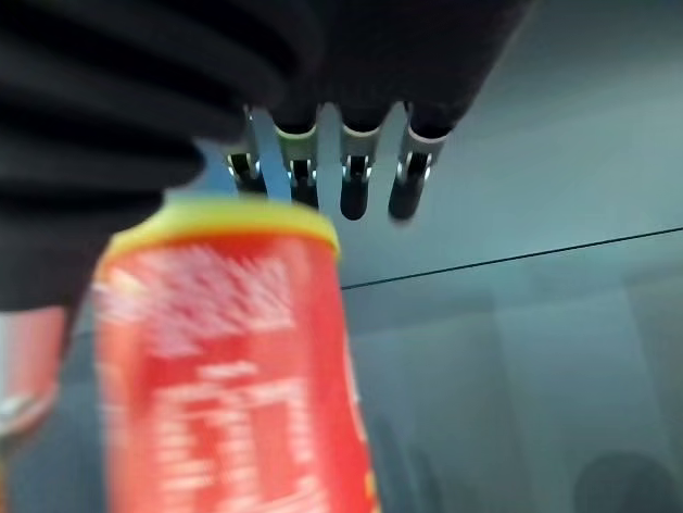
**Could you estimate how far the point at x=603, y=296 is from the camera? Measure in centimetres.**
27.9 cm

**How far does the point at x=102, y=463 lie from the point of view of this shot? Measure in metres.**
0.276 m

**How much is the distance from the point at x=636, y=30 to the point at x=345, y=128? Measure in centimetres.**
39.2 cm

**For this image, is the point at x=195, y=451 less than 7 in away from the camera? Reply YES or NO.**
YES

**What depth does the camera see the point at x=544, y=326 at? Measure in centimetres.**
27.8 cm

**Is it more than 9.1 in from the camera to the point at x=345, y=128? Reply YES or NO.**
NO

